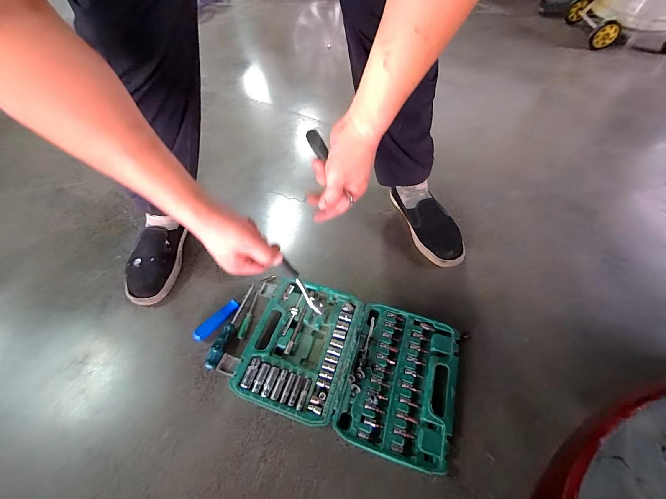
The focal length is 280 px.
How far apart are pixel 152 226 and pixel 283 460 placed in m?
0.554

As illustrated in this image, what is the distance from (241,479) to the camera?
458 mm

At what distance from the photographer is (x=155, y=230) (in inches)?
25.46

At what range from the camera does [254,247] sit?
38.2 centimetres

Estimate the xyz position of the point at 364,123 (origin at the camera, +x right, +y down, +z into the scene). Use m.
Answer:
(0.039, -0.155, 0.344)

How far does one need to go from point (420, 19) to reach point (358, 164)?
0.157 metres

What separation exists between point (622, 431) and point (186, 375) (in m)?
0.624

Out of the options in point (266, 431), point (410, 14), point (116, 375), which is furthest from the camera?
point (116, 375)

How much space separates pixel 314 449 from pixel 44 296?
2.225 feet

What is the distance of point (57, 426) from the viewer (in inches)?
19.69

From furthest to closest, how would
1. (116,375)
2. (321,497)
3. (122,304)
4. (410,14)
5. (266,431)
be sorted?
(122,304), (116,375), (266,431), (321,497), (410,14)

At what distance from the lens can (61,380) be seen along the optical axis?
532mm

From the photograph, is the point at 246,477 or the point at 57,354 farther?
the point at 57,354

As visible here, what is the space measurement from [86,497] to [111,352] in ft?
0.753

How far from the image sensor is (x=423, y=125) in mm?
610

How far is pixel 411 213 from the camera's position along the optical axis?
0.697m

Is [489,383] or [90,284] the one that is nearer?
[489,383]

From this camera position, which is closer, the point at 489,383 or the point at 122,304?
the point at 489,383

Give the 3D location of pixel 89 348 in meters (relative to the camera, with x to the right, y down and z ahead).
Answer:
(-0.496, 0.201, 0.573)

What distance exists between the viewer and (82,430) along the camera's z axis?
0.498 m

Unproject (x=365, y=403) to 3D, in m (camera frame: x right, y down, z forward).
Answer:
(0.057, 0.269, 0.493)

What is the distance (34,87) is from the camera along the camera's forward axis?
0.248m

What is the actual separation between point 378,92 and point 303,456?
55.9 cm
